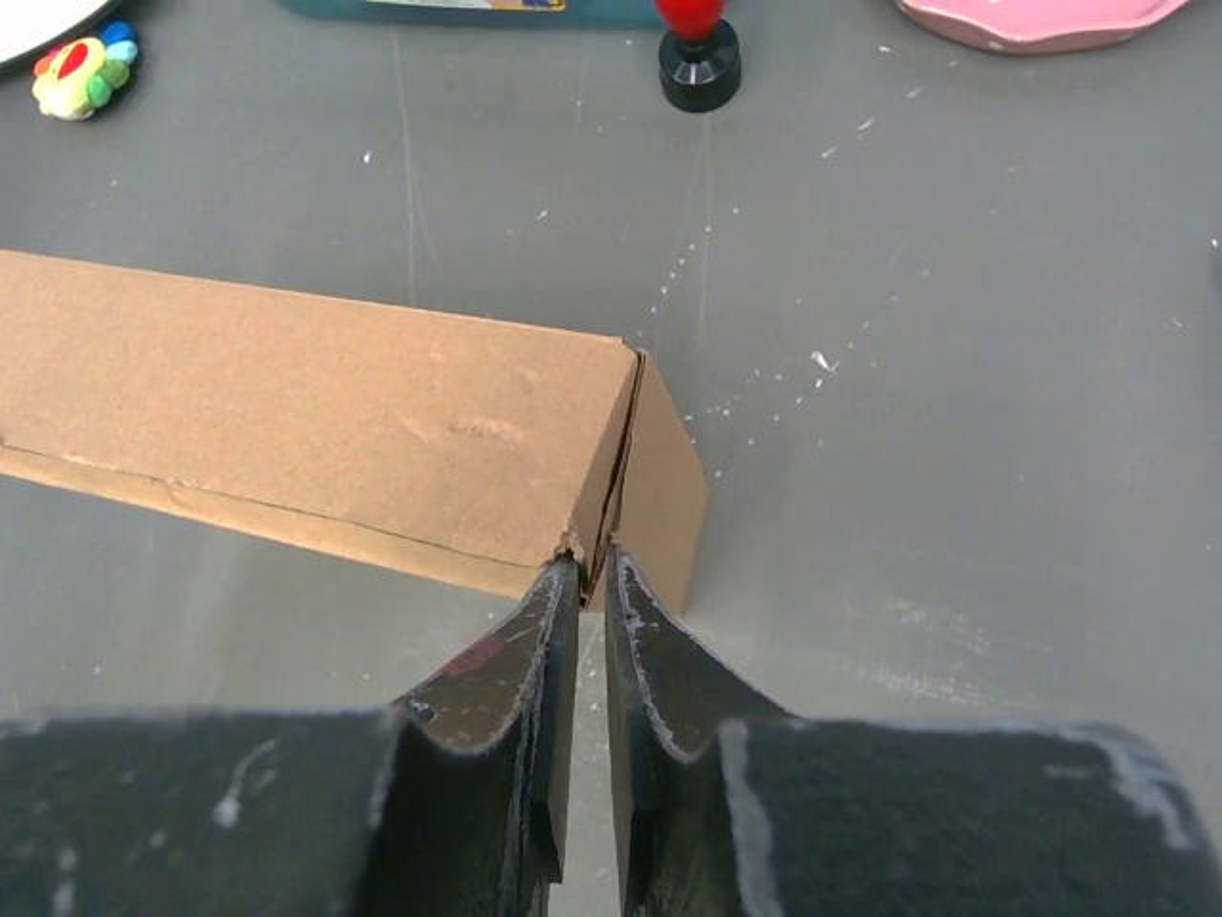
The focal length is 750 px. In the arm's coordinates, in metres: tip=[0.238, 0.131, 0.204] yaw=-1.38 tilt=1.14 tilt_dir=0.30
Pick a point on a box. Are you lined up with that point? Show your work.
Box: at (461, 449)
Where the gripper would land if it went straight down: (688, 618)
Offset right in the image ~ -0.027 m
Offset up in the image ~ 0.025 m
Image right, in the arm's axes = (cos(yaw), sin(yaw)) = (cos(-1.38), sin(-1.38)) = (0.190, -0.982)
Image up, in the arm's axes = (-sin(yaw), cos(yaw)) = (0.982, 0.190)
Move = offset right * image right + offset up * image up = -0.027 * (0.190, -0.982) + 0.025 * (0.982, 0.190) = (0.019, 0.031) m
Goal = tip + move = (0.238, 0.131) + (0.019, 0.031) = (0.257, 0.162) m
Length of the move = sqrt(0.019**2 + 0.031**2) = 0.036 m
Lined up (within 0.02 m)? 0.036 >= 0.02, so no
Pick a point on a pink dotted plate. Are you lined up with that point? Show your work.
Pink dotted plate: at (1012, 27)
Where the gripper would land if it went straight down: (688, 618)
Offset right in the image ~ 0.158 m
Offset up in the image ~ 0.263 m
Image right, in the arm's axes = (cos(yaw), sin(yaw)) = (cos(-1.38), sin(-1.38)) = (0.190, -0.982)
Image up, in the arm's axes = (-sin(yaw), cos(yaw)) = (0.982, 0.190)
Move = offset right * image right + offset up * image up = 0.158 * (0.190, -0.982) + 0.263 * (0.982, 0.190) = (0.288, -0.105) m
Goal = tip + move = (0.238, 0.131) + (0.288, -0.105) = (0.526, 0.026) m
Length of the move = sqrt(0.288**2 + (-0.105)**2) = 0.307 m
Lined up (within 0.02 m)? 0.307 >= 0.02, so no
